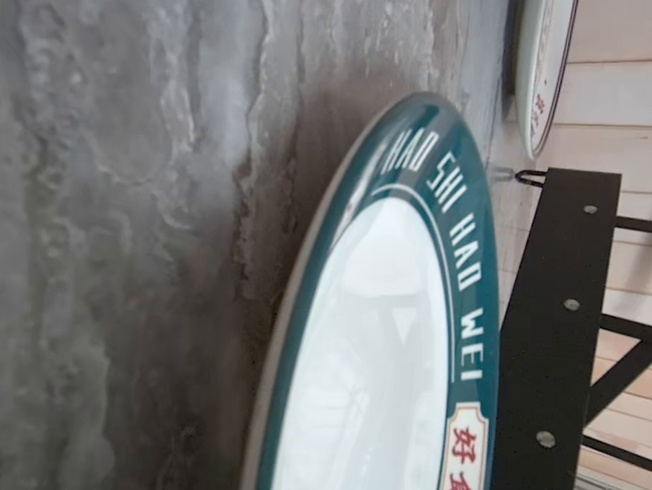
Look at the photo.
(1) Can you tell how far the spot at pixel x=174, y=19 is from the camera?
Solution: About 0.073 metres from the camera.
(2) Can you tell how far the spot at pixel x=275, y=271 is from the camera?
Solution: About 0.114 metres from the camera.
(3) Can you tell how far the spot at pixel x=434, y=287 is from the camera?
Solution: About 0.175 metres from the camera.
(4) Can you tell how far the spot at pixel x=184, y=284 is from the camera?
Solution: About 0.085 metres from the camera.
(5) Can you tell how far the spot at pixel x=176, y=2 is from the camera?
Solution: About 0.073 metres from the camera.
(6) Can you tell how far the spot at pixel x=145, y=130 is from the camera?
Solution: About 0.071 metres from the camera.
